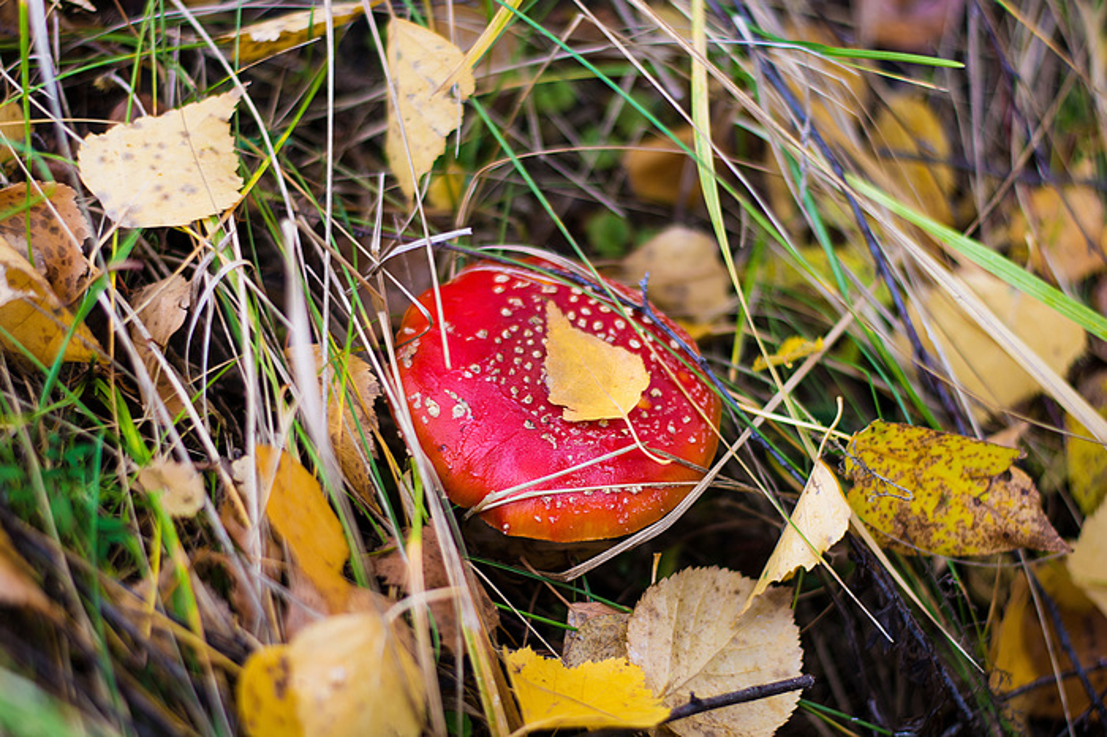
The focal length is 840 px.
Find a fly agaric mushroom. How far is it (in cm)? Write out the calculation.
Position in the image: (533, 430)
Opposite edges: (400, 326), (691, 487)
Span in pixels = sqrt((691 - 400)^2 + (487 - 326)^2) = 333 px
Actual span ≈ 9.1 cm
Depth = focal length * actual span / span in pixels = 840 * 9.1 / 333 = 23.0 cm
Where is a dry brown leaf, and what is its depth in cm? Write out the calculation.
Position in the image: (421, 100)
Opposite edges: (413, 196), (426, 29)
Span in pixels = sqrt((426 - 413)^2 + (196 - 29)^2) = 168 px
Actual span ≈ 4.9 cm
Depth = focal length * actual span / span in pixels = 840 * 4.9 / 168 = 24.5 cm
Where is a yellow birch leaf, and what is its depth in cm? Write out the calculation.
Position in the image: (944, 492)
Opposite edges: (846, 461), (1068, 546)
Span in pixels = sqrt((1068 - 846)^2 + (546 - 461)^2) = 238 px
Actual span ≈ 6.5 cm
Depth = focal length * actual span / span in pixels = 840 * 6.5 / 238 = 22.9 cm
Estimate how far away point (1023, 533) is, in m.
0.228
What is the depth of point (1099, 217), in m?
0.333
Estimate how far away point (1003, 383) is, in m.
0.274
